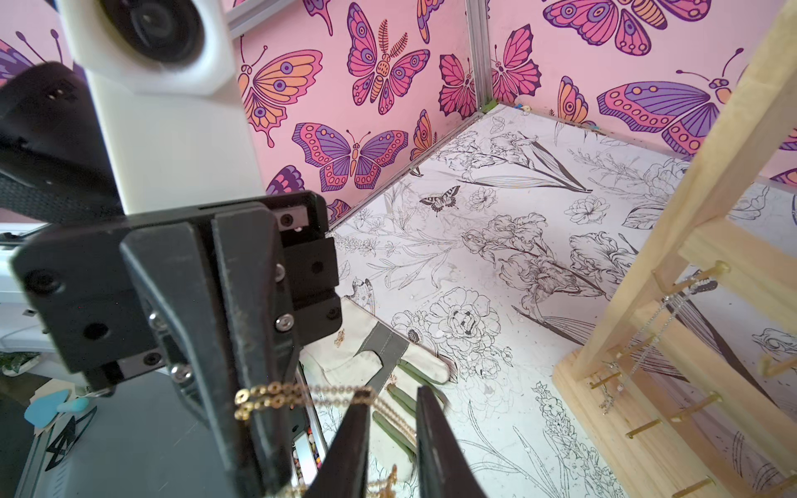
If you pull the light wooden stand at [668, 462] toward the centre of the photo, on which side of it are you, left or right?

Left.

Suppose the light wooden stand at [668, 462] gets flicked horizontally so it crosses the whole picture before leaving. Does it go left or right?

Left.

